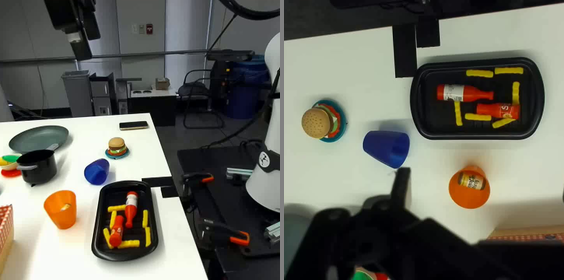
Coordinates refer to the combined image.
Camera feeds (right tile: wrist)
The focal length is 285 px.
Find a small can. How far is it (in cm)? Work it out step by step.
Pixel: (472, 181)
Opposite edges: (458, 176), (485, 183)
Size in the image = sqrt((485 - 458)^2 + (183 - 176)^2) = 28 px
Physical size: about 5.4 cm
Distance from the camera = focal length * physical size / size in the image = 285 * 5.4 / 28 = 55.0 cm
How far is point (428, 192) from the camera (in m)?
0.647
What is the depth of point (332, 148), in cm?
68.5
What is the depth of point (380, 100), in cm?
63.1
